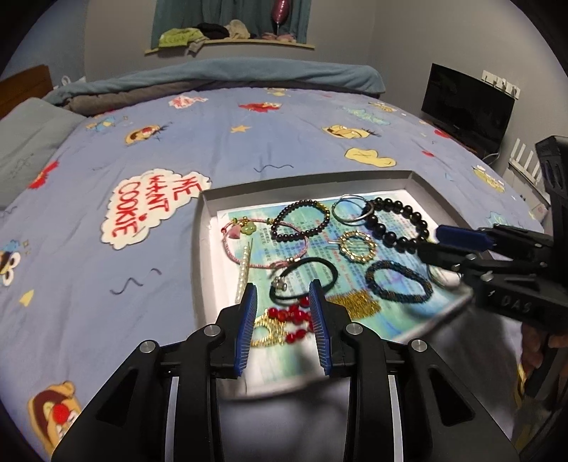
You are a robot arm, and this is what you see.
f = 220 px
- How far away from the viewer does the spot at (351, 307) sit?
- ~165 millimeters
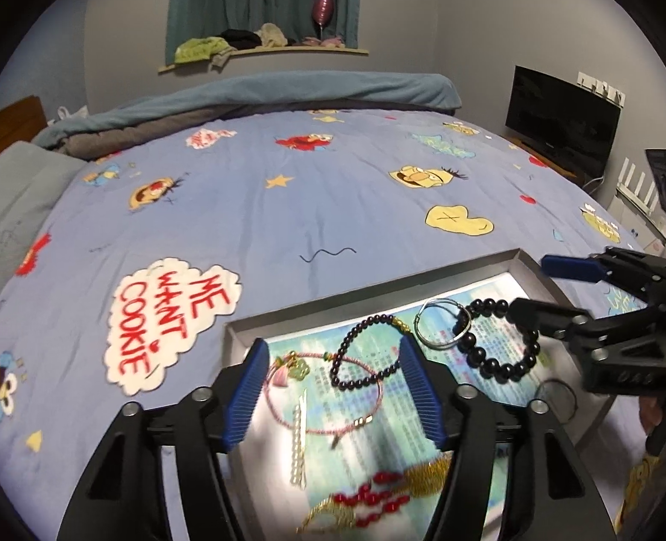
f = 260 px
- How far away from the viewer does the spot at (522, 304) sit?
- ~121 millimeters
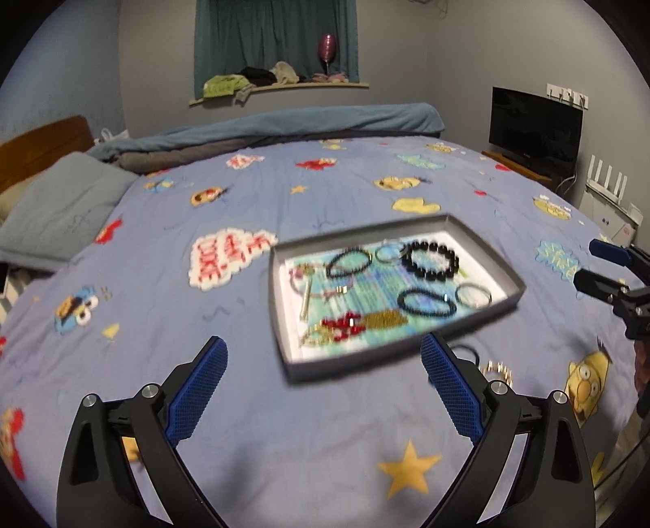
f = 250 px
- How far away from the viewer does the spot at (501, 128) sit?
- ~1188 millimeters
